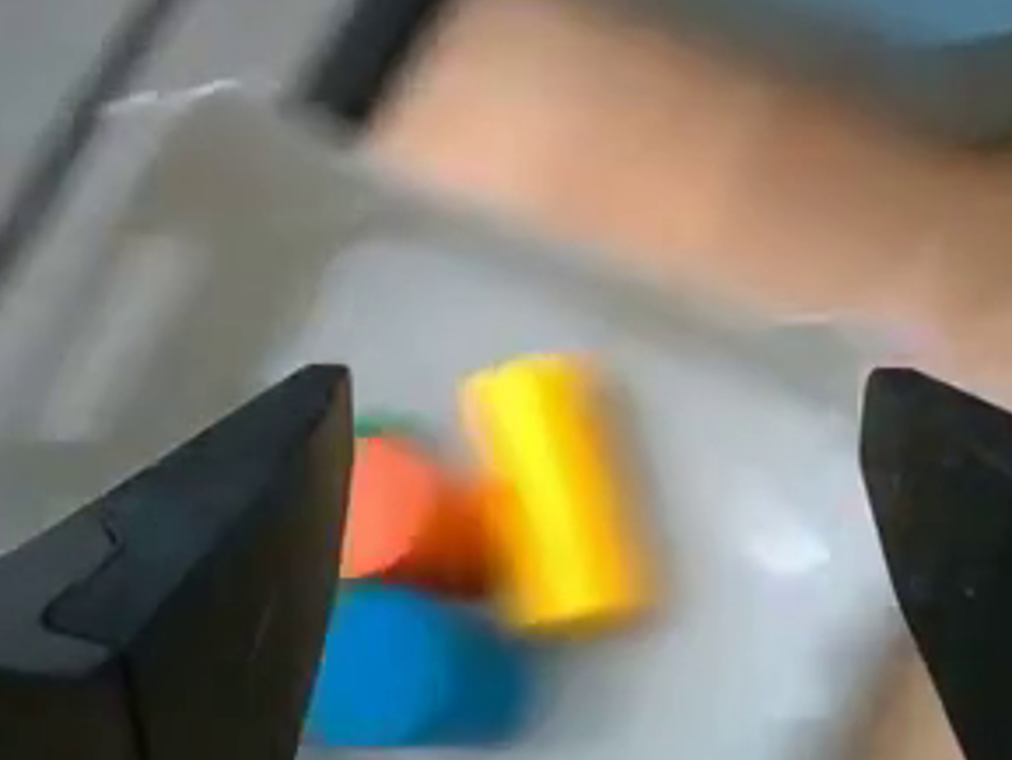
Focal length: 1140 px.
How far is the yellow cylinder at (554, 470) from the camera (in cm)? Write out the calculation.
Real size ≈ 6.3 cm
Endpoints: (536, 354), (581, 634)
Apparent size = √((581 - 536)² + (634 - 354)²) = 284 px
Depth = focal length × real size / apparent size = 1140 × 6.3 / 284 = 25.3 cm
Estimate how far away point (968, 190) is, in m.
0.273
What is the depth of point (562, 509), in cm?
25.2
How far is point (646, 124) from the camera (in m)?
0.314
